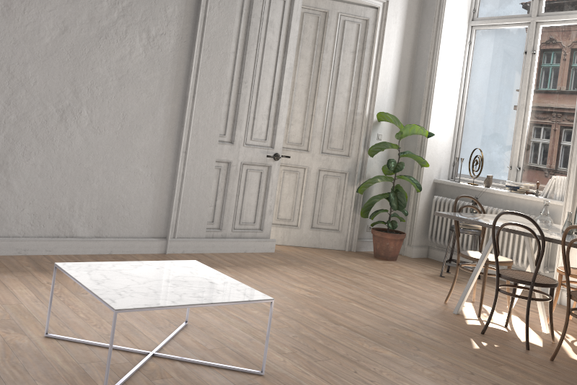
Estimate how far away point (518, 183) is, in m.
6.88
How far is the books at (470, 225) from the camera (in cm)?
664.6
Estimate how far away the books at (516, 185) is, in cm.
688.8
